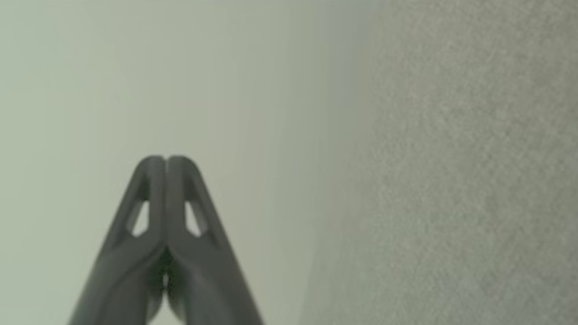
### For the log: distance between the spot at pixel [60, 143] and the spot at pixel [176, 54] (centimeters)?
24.8 cm

### Estimate the distance from the camera to the spot at pixel [564, 155]. Report lengths in centimeters.
20.1 cm

### Compute the depth of the spot at pixel [176, 54] in camera coordinates. Report lengths in centimeters.
69.6 cm

### For the spot at pixel [431, 48] and the spot at pixel [60, 143], whose distance to the camera is larger?
the spot at pixel [60, 143]

### Can you tell how far the spot at pixel [22, 43] is from the camera (centimeters)?
64.0 cm

### How far into the scene is the spot at pixel [71, 18], counting from the camera (centimeters)?
63.4 cm

### how far the spot at pixel [564, 155] from the spot at pixel [71, 18]
Report lengths in centimeters.
61.4 cm

